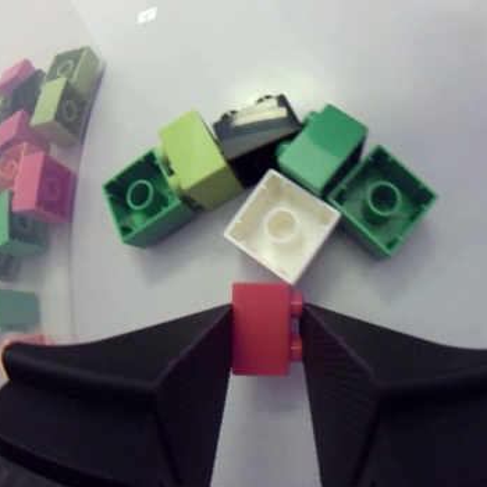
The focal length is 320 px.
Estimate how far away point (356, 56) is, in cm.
15.1
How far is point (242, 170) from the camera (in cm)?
12.5
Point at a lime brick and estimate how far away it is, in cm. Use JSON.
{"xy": [199, 157], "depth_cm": 11.6}
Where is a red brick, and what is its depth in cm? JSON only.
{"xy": [262, 330], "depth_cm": 10.3}
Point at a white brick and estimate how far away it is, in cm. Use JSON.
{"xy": [280, 224], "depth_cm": 11.6}
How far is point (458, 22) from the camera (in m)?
0.15
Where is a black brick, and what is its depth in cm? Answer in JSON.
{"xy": [256, 128], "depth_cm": 11.5}
